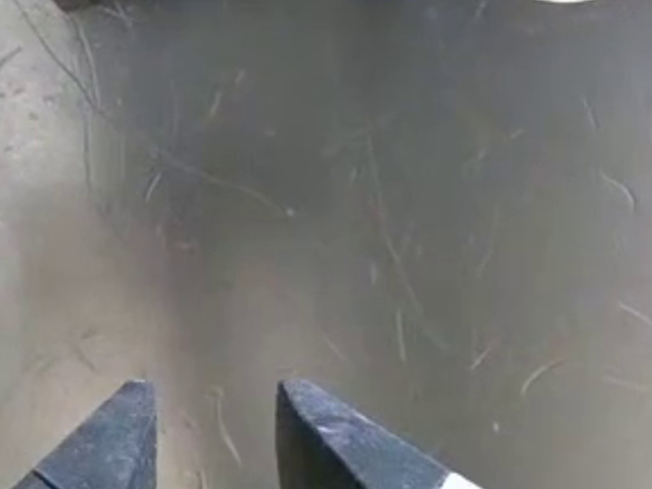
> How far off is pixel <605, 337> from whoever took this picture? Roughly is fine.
about 296 mm
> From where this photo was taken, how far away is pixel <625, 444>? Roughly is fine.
about 304 mm
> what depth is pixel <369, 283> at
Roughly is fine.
about 273 mm
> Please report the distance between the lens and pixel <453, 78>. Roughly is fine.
about 270 mm
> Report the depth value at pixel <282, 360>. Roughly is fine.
about 269 mm
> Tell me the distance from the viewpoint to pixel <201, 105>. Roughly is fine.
about 251 mm
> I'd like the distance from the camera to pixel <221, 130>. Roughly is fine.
about 253 mm
